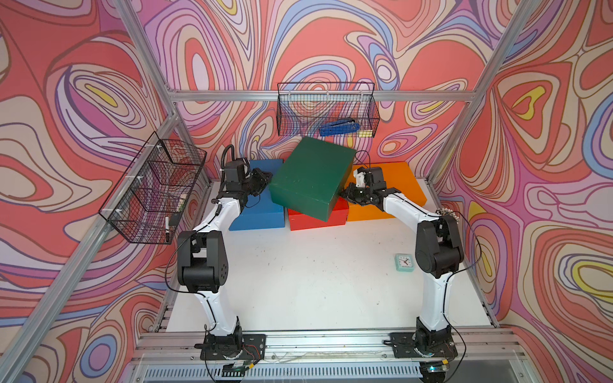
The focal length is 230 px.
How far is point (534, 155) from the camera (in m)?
0.691
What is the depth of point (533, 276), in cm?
69.7
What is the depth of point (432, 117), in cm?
101.1
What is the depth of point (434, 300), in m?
0.605
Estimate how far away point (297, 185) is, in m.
0.884
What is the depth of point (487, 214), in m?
0.870
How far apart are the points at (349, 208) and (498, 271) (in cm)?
57.1
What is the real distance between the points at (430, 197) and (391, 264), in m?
0.445
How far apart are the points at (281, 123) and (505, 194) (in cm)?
83.4
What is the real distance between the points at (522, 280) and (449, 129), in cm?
65.4
